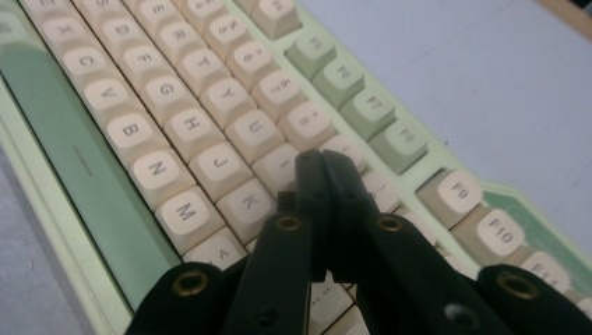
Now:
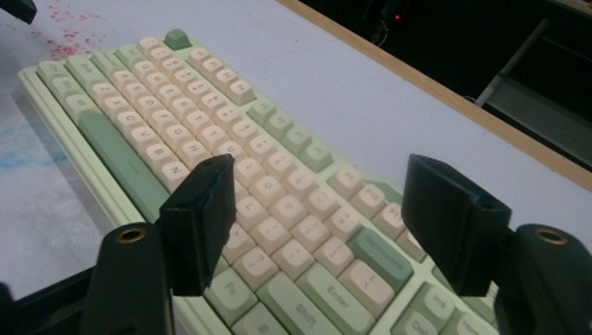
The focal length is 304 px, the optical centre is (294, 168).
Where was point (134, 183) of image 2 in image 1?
[83, 195]
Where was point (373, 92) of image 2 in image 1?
[474, 16]
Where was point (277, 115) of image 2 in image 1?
[337, 61]
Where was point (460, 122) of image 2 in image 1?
out of view
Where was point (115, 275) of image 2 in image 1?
on the gripper
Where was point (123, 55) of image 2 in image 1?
out of view
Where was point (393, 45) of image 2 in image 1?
out of view
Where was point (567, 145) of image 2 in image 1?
out of view
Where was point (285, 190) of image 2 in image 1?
hidden
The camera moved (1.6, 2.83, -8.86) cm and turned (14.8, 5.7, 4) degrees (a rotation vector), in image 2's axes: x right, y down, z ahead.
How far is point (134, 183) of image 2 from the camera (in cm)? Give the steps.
Same point in image 1: (83, 195)
Lens distortion: small
With the camera's turn undone = (83, 195) rotated by (-14.8, -5.7, -4) degrees = (23, 303)
Shift in y = 303 - 183 = 120 px
Pixels from centre = 303 - 168 = 135 px
Depth = (focal length × move down - pixels from centre × move ahead) / shift = (304 × 2.83 - 135 × (-8.86)) / 120 = (860.32 - (-1196.1)) / 120 = 2056.42 / 120 = 17.1 cm
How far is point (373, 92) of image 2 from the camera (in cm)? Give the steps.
Same point in image 1: (474, 16)
Lens distortion: small
With the camera's turn undone = (474, 16) rotated by (-14.8, -5.7, -4) degrees = (415, 100)
Shift in x = 415 - 373 = 42 px
Pixels from centre = 415 - 294 = 121 px
Depth = (focal length × move right - pixels from centre × move ahead) / shift = (304 × 1.6 - 121 × (-8.86)) / 42 = (486.4 - (-1072.06)) / 42 = 1558.46 / 42 = 37.1 cm
